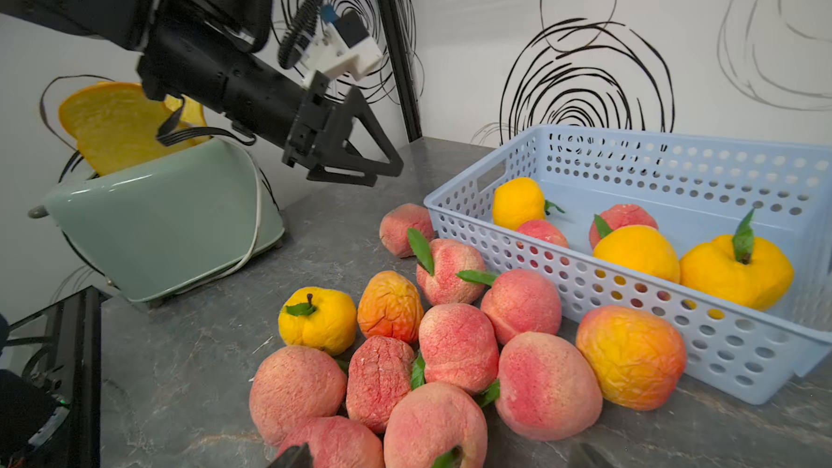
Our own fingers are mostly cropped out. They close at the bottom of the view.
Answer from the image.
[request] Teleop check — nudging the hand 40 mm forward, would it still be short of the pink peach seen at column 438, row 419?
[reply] yes
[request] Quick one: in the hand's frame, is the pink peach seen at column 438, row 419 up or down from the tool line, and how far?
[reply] You'd move 6.7 cm down.
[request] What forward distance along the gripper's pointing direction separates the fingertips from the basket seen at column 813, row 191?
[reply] It's 25.6 cm.
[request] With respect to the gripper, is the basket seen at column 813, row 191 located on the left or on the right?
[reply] Right, I think.
